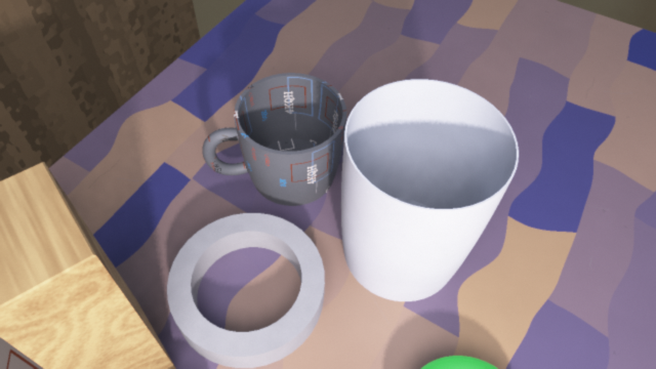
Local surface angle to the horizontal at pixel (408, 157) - 87°
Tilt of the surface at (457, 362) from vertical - 27°
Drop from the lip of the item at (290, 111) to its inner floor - 6.9 cm
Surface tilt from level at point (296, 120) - 84°
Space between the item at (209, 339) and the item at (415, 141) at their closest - 1.9 cm
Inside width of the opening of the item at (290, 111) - 7.8 cm
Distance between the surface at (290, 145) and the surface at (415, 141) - 12.7 cm
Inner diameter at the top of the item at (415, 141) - 9.7 cm
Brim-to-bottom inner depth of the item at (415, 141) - 12.3 cm
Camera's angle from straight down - 36°
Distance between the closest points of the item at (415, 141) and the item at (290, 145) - 2.2 cm
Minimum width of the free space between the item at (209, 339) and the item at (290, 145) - 2.2 cm
